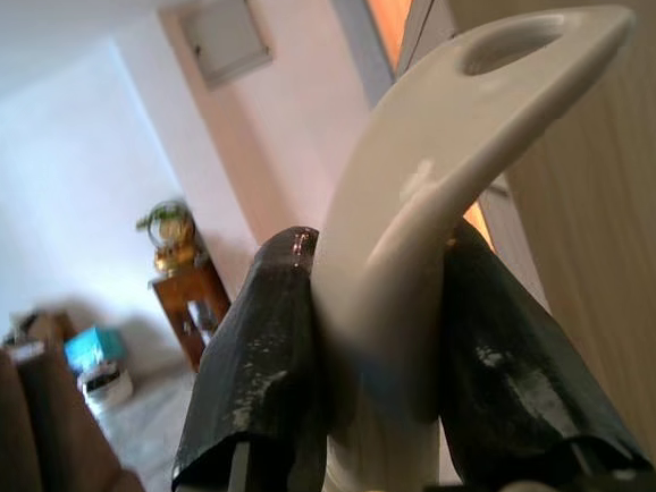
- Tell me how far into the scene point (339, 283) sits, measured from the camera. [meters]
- 0.066 meters.
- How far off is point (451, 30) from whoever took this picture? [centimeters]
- 84.0 centimeters.
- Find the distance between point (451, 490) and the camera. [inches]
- 3.1 inches.
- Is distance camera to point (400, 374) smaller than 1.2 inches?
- No.
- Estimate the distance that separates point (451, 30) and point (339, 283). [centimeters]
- 90.1 centimeters.
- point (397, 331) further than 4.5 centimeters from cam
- Yes.
